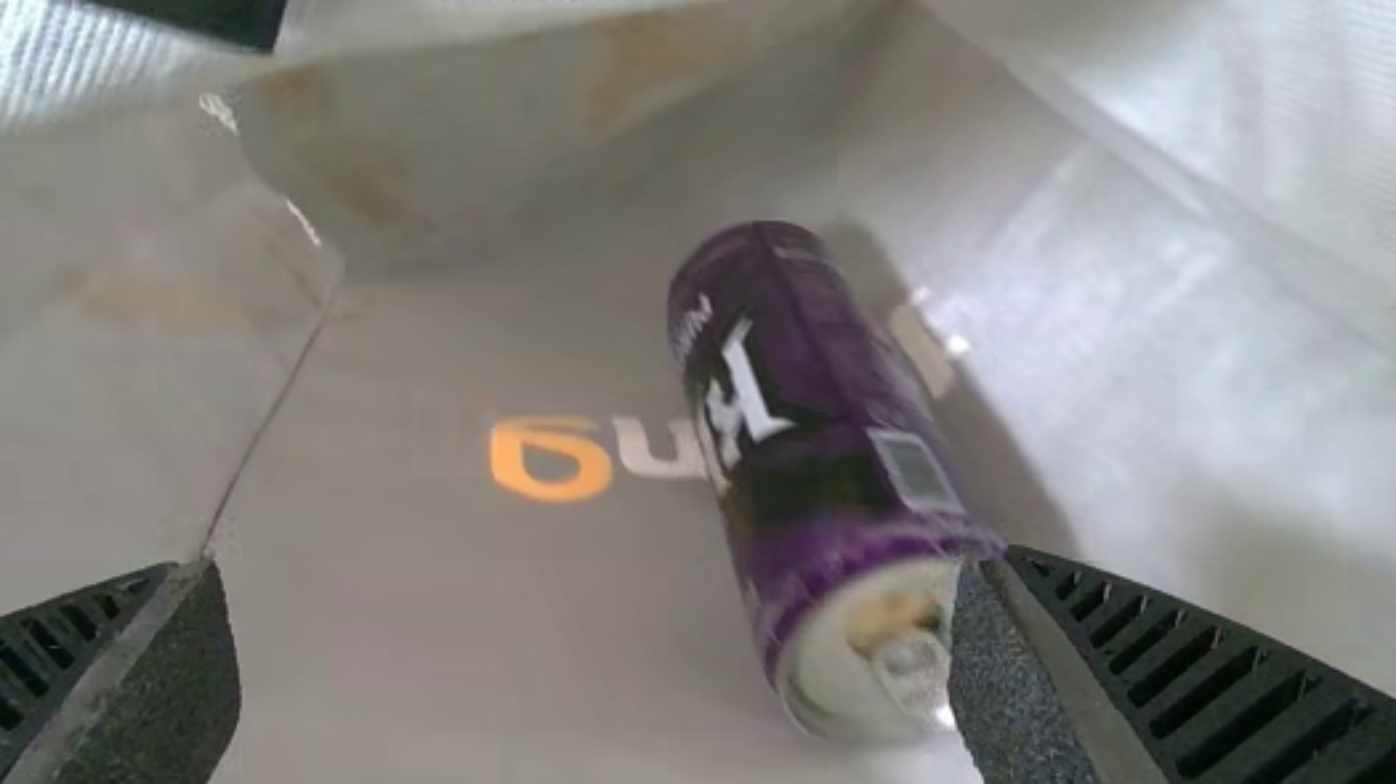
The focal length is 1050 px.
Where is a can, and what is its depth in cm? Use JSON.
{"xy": [854, 532], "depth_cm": 21.2}
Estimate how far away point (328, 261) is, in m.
0.46
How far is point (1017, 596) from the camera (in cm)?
10.2
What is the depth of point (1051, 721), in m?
0.09
